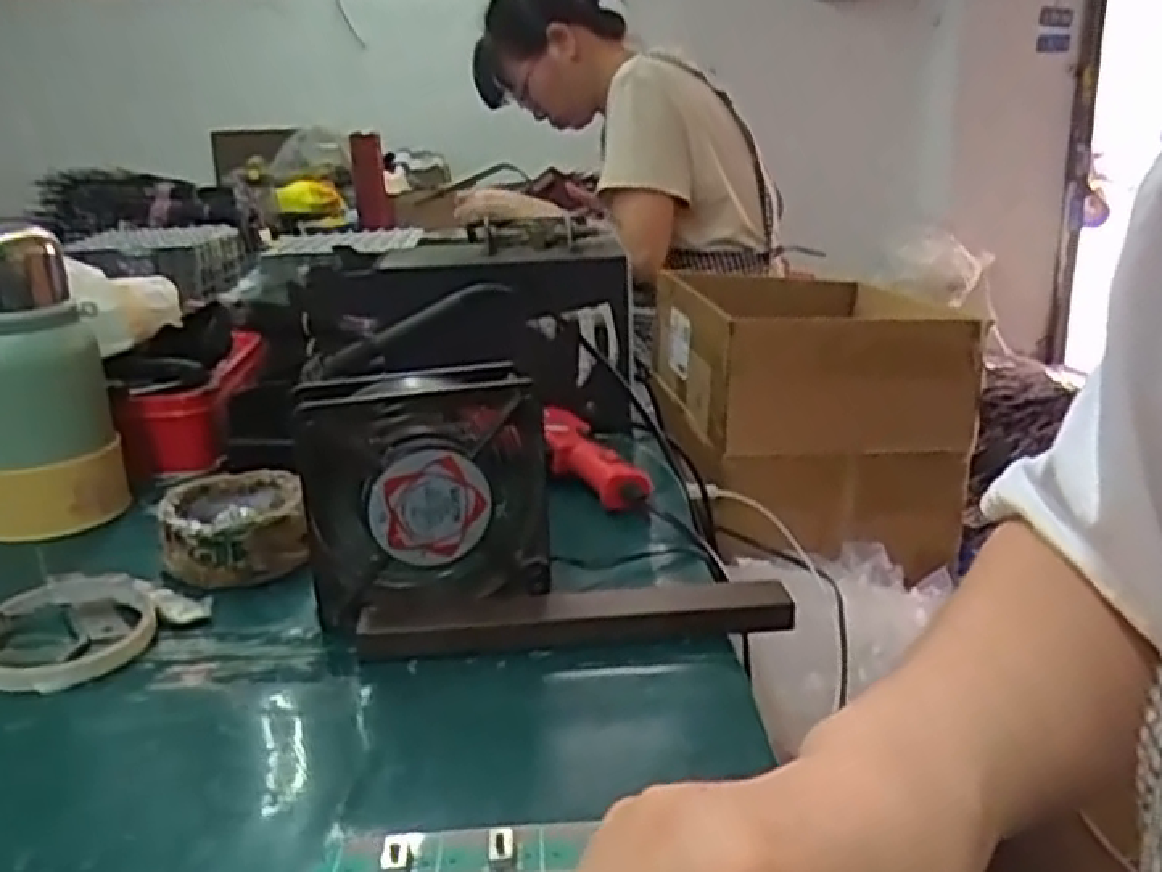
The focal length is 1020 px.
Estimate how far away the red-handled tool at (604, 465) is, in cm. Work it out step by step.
Edges: (543, 409), (648, 497)
Physical span parallel to the image plane ≈ 9.4 cm
Apparent span = √((648 − 543)² + (497 − 409)²) = 137 px
Distance = focal length × physical span ÷ apparent span = 1020 × 9.4 ÷ 137 = 70.0 cm
